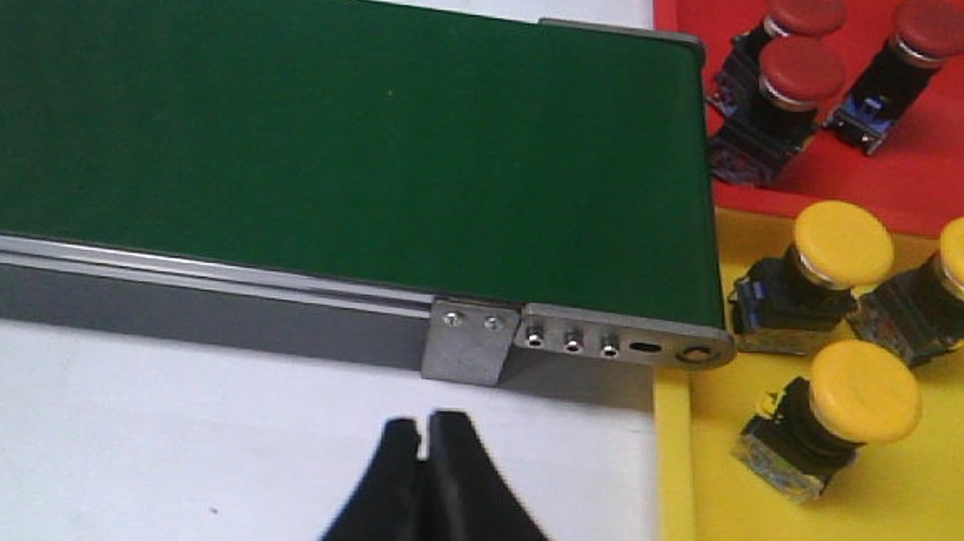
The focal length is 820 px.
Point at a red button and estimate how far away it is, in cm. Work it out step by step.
Location: (806, 7)
Opposite edges: (768, 6), (844, 6)
Size in pixels = 844 - 768 = 76 px
Real size ~ 3.6 cm
Depth = focal length * real size / size in pixels = 820 * 3.6 / 76 = 38.8 cm
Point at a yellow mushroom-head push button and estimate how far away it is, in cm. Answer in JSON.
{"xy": [858, 398], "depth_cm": 28.2}
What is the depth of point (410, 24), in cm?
37.0
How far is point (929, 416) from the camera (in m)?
0.363
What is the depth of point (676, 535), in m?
0.305
